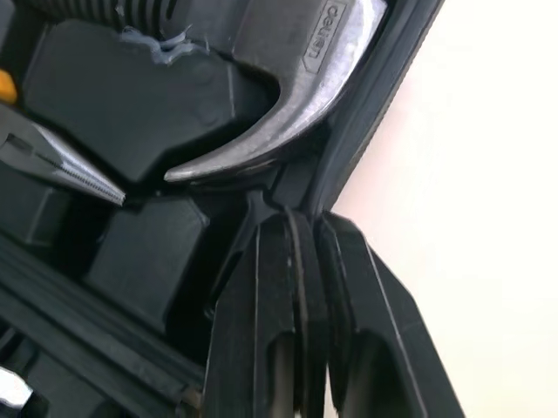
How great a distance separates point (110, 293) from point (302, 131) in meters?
0.077

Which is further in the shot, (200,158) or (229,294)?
(200,158)

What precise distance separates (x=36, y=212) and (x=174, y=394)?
0.250 ft

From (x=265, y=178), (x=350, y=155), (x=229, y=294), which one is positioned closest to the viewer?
(x=229, y=294)

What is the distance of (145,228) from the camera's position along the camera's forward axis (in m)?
0.108

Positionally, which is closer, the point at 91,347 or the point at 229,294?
the point at 229,294

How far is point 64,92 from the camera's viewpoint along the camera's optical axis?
11.7 cm

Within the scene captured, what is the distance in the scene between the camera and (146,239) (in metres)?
0.108

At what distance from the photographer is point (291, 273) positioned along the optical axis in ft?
0.219

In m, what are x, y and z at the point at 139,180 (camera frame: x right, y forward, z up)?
(-0.045, 0.109, 0.010)

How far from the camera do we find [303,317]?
60 mm

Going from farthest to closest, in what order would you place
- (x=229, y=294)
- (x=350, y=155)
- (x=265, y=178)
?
(x=265, y=178) → (x=350, y=155) → (x=229, y=294)

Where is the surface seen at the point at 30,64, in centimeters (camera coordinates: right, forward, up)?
(-9.5, 13.1, 5.6)

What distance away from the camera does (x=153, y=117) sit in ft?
0.358

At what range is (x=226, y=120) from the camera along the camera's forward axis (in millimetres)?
103

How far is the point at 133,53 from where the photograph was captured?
11.1 cm

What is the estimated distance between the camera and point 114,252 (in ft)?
0.360

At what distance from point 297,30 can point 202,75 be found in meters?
0.032

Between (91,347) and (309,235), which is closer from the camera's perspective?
(309,235)

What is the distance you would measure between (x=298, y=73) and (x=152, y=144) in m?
0.051

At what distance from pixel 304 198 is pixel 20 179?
99mm

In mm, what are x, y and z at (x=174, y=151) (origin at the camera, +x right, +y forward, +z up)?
(-32, 107, 19)
